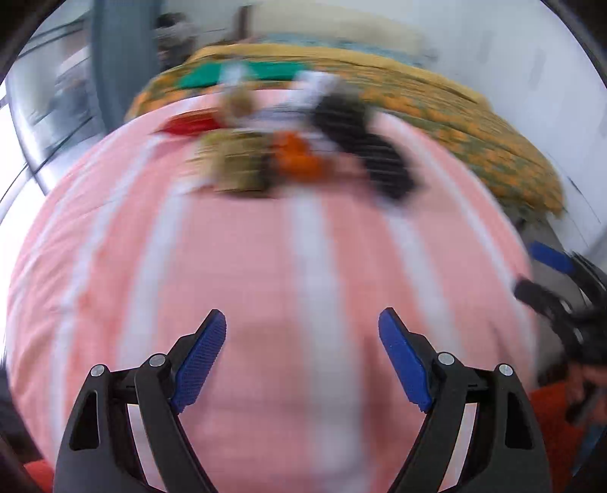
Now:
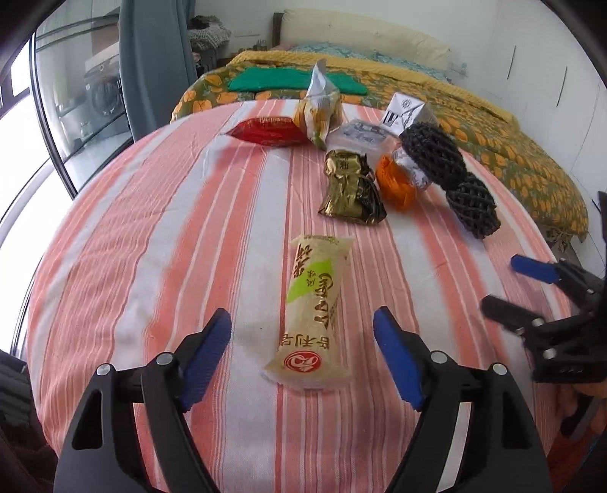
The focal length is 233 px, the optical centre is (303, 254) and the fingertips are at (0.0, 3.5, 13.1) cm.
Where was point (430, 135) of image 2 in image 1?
[324, 103]
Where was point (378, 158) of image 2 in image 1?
[285, 135]
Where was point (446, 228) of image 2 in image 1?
[361, 196]
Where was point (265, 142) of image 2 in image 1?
[191, 133]
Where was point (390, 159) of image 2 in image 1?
[294, 134]
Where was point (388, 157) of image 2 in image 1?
[291, 132]
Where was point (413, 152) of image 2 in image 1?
[317, 123]
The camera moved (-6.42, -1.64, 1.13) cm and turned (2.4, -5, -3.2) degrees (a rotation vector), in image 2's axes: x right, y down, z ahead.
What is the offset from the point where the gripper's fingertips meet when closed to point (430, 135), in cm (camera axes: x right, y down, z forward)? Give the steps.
In image 1: (324, 103)
Lens distortion: too large to triangulate
Estimated depth ≈ 15.4 cm
Right of the camera ≈ 10.5 cm
Down from the camera ≈ -9.8 cm
From the fingertips = (right, down, depth) - fingertips = (10.5, -9.8, 15.4) - (0.0, 3.5, 13.1) = (10.5, -13.3, 2.3) cm
Would closing now pinch that exact spot? no
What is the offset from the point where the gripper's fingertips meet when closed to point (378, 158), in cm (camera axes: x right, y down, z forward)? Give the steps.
In image 1: (285, 135)
Lens distortion: too large to triangulate
Estimated depth ≈ 20.4 cm
Right of the camera ≈ 7.2 cm
Down from the camera ≈ -9.2 cm
From the fingertips = (right, down, depth) - fingertips = (7.2, -9.2, 20.4) - (0.0, 3.5, 13.1) = (7.2, -12.7, 7.3) cm
Would closing now pinch that exact spot? no
